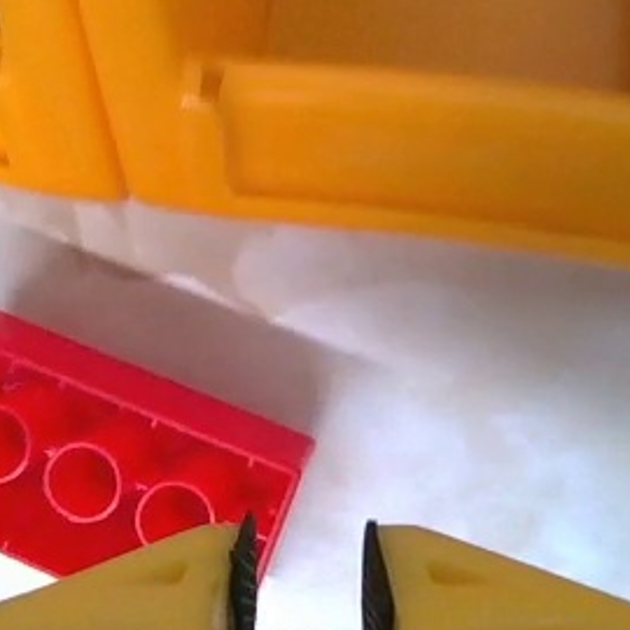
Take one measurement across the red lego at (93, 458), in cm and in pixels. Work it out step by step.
True span: about 3.6 cm
Edges: (48, 569), (131, 366)
Span in pixels = sqrt((131 - 48)^2 + (569 - 366)^2) = 219 px
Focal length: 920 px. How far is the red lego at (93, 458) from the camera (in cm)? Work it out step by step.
Depth = focal length * true span / span in pixels = 920 * 3.6 / 219 = 15.1 cm
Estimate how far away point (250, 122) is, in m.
0.12
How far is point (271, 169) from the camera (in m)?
0.13
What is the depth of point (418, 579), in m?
0.08
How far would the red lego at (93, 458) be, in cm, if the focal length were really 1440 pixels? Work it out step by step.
Depth = focal length * true span / span in pixels = 1440 * 3.6 / 219 = 23.7 cm
